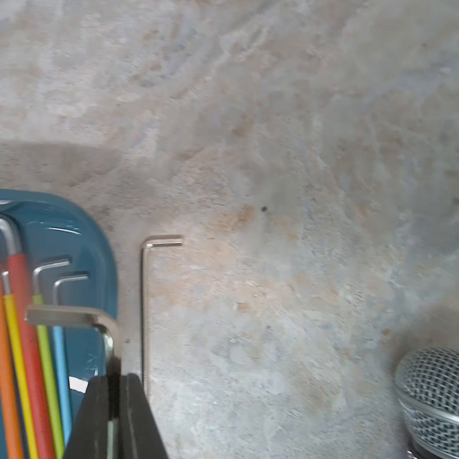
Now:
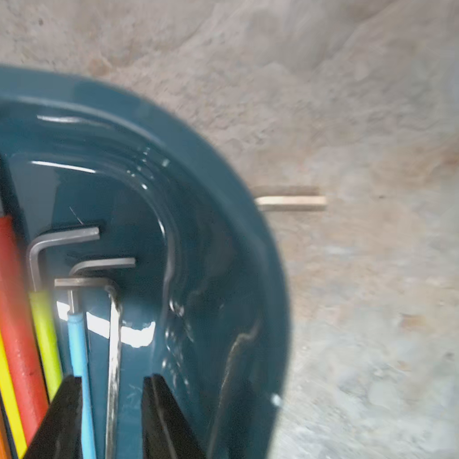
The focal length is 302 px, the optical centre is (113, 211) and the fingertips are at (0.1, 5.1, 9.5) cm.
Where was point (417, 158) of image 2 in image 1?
[224, 218]
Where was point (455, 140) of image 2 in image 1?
[240, 209]
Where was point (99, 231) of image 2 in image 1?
[68, 261]
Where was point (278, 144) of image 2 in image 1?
[157, 214]
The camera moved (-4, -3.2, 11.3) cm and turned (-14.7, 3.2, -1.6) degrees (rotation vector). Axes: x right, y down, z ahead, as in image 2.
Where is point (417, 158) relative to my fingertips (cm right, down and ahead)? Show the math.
In image 1: (224, 218)
Lens distortion: small
Corrected for the turn = (224, 218) rotated by (14.7, -3.2, 1.6) degrees = (209, 143)
Shift in x = 209 - 417 = -208 px
Pixels from centre = 209 - 113 = 96 px
Depth = (focal length * move right - pixels from centre * move ahead) / shift = (302 * (-4) - 96 * 11.3) / (-208) = (-1208 - 1084.8) / (-208) = -2292.8 / (-208) = 11.0 cm
Right of the camera = (x - centre x) * depth / focal length = (417 - 113) * 11.0 / 302 = 11.1 cm
Down from the camera = (y - centre y) * depth / focal length = (158 - 211) * 11.0 / 302 = -1.9 cm
Offset = (right, down, depth) - fingertips = (11.1, -1.9, 11.0) - (0.1, 5.1, 9.5) = (11.0, -7.0, 1.5) cm
If I closed now, would that point be between the fingertips? no
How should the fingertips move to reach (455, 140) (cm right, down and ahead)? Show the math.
In image 1: (240, 209)
Lens distortion: small
Corrected for the turn = (240, 209) rotated by (14.7, -3.2, 1.6) degrees = (225, 134)
Shift in x = 225 - 455 = -230 px
Pixels from centre = 225 - 113 = 112 px
Depth = (focal length * move right - pixels from centre * move ahead) / shift = (302 * (-4) - 112 * 11.3) / (-230) = (-1208 - 1265.6) / (-230) = -2473.6 / (-230) = 10.8 cm
Right of the camera: about 12.3 cm
Down from the camera: about -2.4 cm
Offset = (right, down, depth) - fingertips = (12.3, -2.4, 10.8) - (0.1, 5.1, 9.5) = (12.2, -7.5, 1.3) cm
If I closed now, would that point be between the fingertips? no
